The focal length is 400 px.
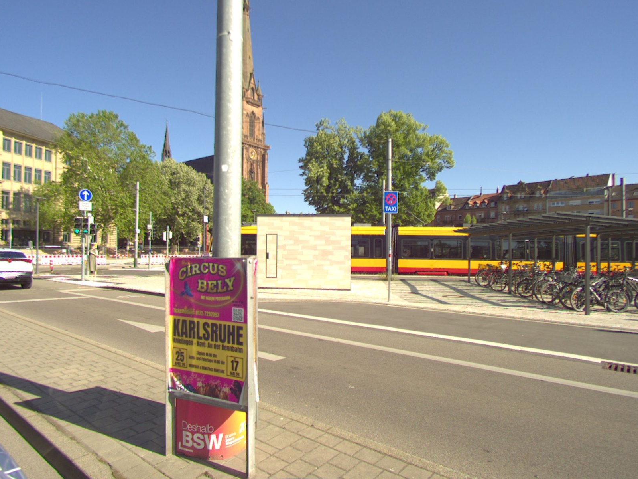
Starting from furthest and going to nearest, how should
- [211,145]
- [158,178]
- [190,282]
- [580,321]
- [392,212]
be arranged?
[158,178], [190,282], [392,212], [580,321], [211,145]

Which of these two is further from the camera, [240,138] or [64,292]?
[64,292]

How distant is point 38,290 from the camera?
1556 centimetres

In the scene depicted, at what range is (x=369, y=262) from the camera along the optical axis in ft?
87.4

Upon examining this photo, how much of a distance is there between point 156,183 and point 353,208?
28886mm

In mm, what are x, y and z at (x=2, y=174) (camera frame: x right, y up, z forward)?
(-48487, 9737, 58184)

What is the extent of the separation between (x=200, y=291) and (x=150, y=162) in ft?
148

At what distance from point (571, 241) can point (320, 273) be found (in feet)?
63.7

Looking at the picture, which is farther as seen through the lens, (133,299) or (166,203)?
(166,203)

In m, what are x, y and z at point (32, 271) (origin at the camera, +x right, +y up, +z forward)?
(-10.69, -1.15, 14.24)

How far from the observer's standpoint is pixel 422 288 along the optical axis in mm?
17077

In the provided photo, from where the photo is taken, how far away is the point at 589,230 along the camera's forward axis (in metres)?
12.7

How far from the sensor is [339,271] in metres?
15.3

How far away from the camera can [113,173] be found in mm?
56490

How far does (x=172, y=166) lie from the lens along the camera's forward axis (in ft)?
211

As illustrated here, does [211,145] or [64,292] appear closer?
[211,145]

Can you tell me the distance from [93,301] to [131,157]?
50.1 metres

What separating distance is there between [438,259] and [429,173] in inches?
1273

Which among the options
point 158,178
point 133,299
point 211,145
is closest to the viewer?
point 211,145

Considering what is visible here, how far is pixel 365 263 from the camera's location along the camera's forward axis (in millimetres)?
26521

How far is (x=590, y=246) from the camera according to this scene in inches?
410

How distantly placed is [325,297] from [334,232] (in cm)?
316

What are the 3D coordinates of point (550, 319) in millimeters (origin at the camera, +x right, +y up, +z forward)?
(5068, -1710, 9056)
